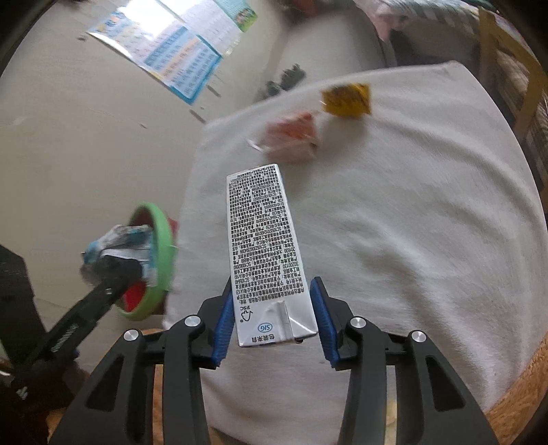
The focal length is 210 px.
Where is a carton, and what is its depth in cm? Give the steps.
Pixel: (265, 253)
Edge pixels: (229, 261), (299, 250)
Apparent span = sqrt((299 - 229)**2 + (261 - 250)**2) = 71 px
True span ~ 3.6 cm
Depth = focal length * true span / apparent span = 210 * 3.6 / 71 = 10.6 cm
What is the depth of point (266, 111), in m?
0.323
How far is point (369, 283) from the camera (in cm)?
17.8
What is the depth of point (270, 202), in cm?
11.9
